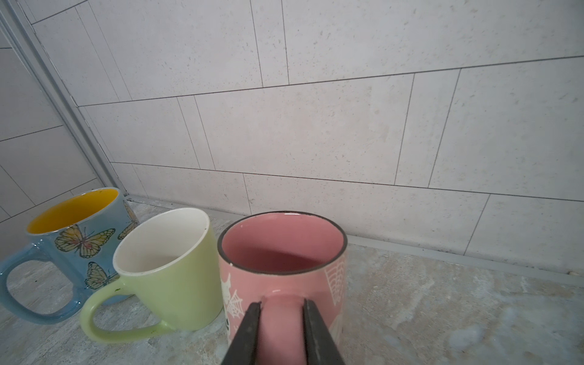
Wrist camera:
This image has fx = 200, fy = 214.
Looking at this image, is the pale green mug @ (181,286) placed to the right or the left of the blue butterfly mug @ (76,234)? -> right
Would the fingertips end up beyond the blue butterfly mug @ (76,234) if the gripper moved forward exactly 200 millimeters? -> yes
